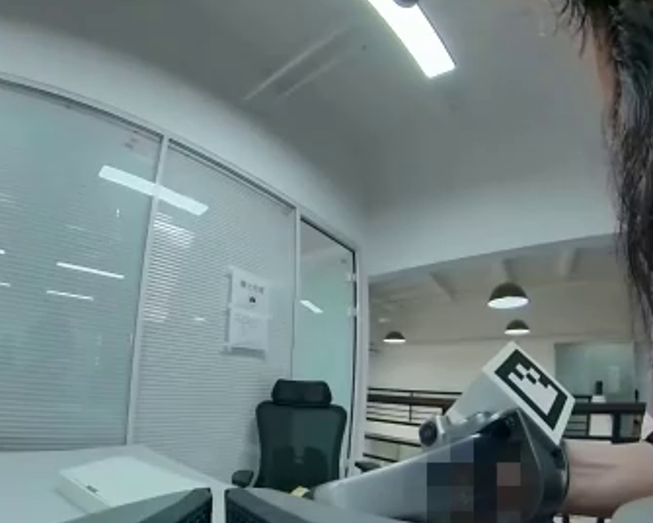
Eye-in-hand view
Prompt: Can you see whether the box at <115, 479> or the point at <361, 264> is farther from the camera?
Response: For the box at <115, 479> versus the point at <361, 264>, the deeper object is the point at <361, 264>.

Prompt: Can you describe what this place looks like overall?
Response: It looks like an office, with glass partitions backed by blinds on the left and a dark high-backed chair in front of them. On the right, a wide opening leads to an area with dark railings and dome-shaped hanging lamps. A device with a black-and-white square marker and someone's arm are in the foreground, under a bright ceiling light.

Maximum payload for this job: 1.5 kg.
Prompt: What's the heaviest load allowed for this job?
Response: The maximum payload is 1.5 kg.

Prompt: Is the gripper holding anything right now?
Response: Nothing that I can see.

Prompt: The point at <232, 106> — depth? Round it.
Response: Relative to the camera, the point at <232, 106> sits at a depth of 2.0 metres.

